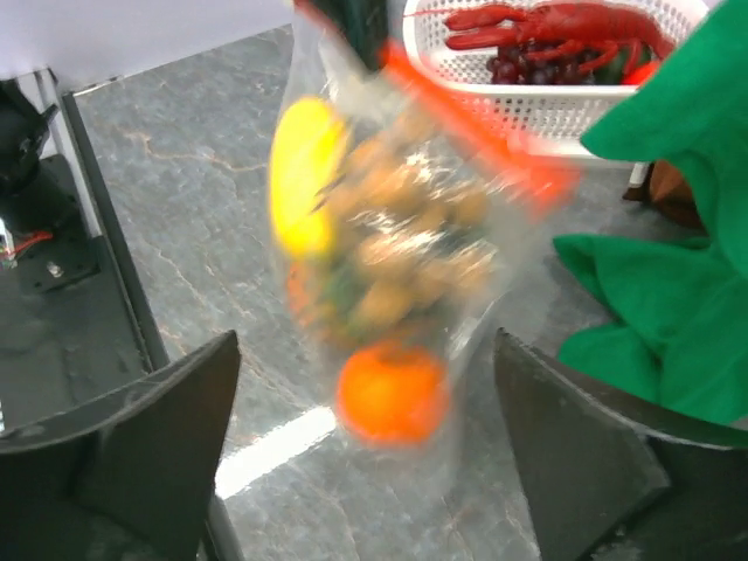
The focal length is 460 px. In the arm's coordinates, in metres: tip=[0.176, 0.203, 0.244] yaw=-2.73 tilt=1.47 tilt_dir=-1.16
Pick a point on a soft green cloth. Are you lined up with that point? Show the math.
Soft green cloth: pixel (673, 350)
Going straight down, the gripper lands at: (374, 487)
Offset right in the picture ≈ 0.217 m
Offset up in the picture ≈ 0.075 m
Picture right, in the arm's axes = (cos(yaw), sin(yaw)) = (cos(-2.73), sin(-2.73)) = (-0.916, -0.400)
Picture up, in the arm's axes = (-sin(yaw), cos(yaw)) = (0.400, -0.916)
Move = offset right * picture right + offset up * picture up = 0.217 * (-0.916, -0.400) + 0.075 * (0.400, -0.916) = (-0.169, -0.155) m
New position = tip + move = (0.176, 0.203) + (-0.169, -0.155) = (0.007, 0.048) m
Length of the move = sqrt((-0.169)^2 + (-0.155)^2) = 0.229 m
Lined up (within 0.02 m)? 0.229 >= 0.02, so no
